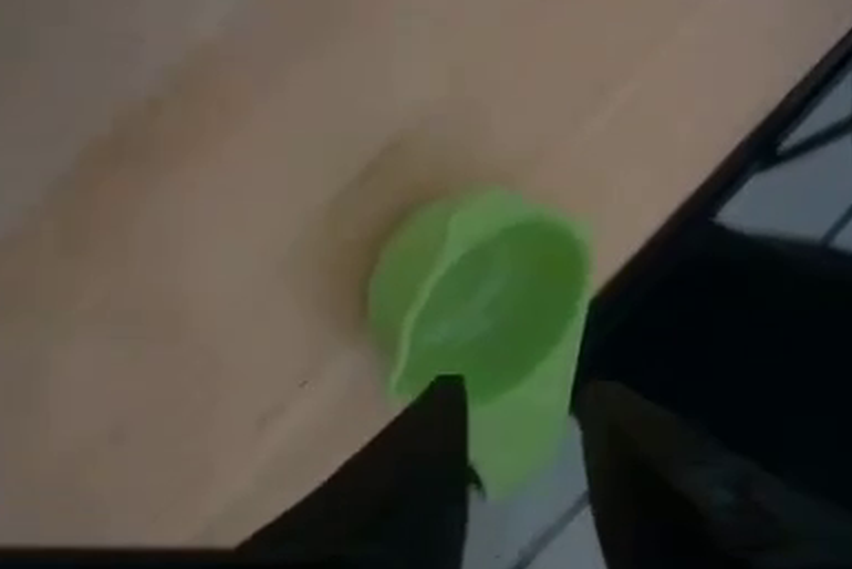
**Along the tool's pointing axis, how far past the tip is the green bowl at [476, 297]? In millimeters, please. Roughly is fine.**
About 108 millimeters.

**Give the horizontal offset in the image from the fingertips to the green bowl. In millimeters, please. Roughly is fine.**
8 millimeters left.

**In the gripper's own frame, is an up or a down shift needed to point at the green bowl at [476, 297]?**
Down.

